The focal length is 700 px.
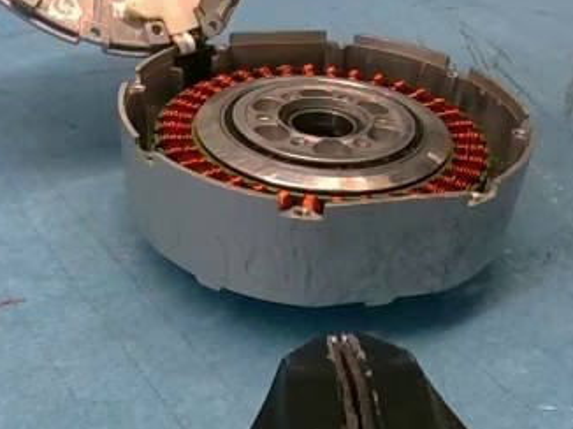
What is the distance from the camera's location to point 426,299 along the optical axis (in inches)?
6.48

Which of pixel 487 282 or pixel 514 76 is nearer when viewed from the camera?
pixel 487 282

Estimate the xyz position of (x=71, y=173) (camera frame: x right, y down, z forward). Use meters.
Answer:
(-0.059, -0.011, 0.190)

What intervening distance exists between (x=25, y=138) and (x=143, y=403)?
103mm

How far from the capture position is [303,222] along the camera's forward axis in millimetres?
128

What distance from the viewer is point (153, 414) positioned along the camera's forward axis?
130mm

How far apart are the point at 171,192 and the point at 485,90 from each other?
0.08 metres

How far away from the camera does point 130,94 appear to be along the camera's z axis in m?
0.16

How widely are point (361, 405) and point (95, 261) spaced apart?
104 mm

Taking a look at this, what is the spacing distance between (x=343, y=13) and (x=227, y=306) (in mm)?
181

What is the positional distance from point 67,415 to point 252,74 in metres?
0.10

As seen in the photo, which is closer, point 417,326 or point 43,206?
point 417,326

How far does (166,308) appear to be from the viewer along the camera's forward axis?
153 mm

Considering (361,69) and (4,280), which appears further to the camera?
(361,69)

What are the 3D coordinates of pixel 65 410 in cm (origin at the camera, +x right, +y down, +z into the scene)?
(-4.2, 3.8, 12.9)

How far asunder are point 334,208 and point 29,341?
7.0 cm

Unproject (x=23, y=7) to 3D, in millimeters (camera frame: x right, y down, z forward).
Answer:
(-64, -50, 169)

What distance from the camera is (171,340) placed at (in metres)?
0.15

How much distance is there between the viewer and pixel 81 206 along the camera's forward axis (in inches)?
7.04

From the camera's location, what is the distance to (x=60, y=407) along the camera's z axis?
129 millimetres

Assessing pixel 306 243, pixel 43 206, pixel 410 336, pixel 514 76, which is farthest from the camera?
pixel 514 76

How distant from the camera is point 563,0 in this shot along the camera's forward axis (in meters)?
0.34

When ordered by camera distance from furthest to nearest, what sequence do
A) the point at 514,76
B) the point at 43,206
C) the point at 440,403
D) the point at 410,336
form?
the point at 514,76
the point at 43,206
the point at 410,336
the point at 440,403
